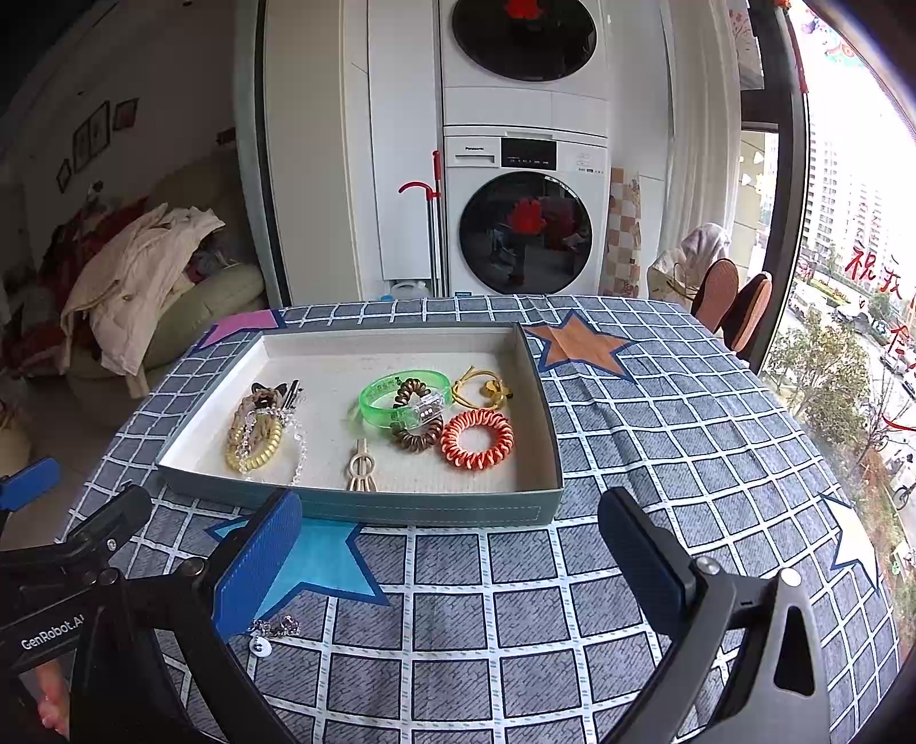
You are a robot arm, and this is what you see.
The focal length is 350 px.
What does the orange coil seen at (x=478, y=416) measure across? No need to be exact. 2 in.
depth of the orange coil seen at (x=478, y=416)
No need to be exact. 11 in.
What's the camera depth reading for the tray seen at (x=278, y=357)? No need to be exact. 15 in.
